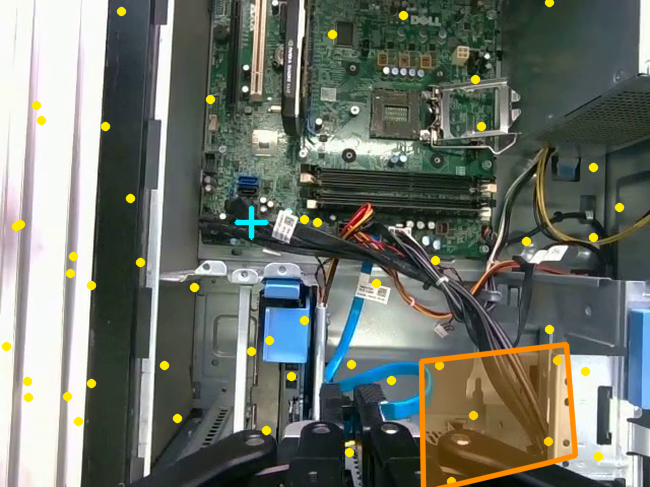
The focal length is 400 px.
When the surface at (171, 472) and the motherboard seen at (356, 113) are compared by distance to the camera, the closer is the surface at (171, 472).
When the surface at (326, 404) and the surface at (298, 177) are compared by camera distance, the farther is the surface at (298, 177).
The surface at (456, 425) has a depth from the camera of 13.6 inches.
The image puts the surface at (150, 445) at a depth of 7.1 inches.
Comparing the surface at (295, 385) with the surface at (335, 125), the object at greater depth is the surface at (335, 125).
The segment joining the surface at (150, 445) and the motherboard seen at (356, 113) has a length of 10.9 inches.
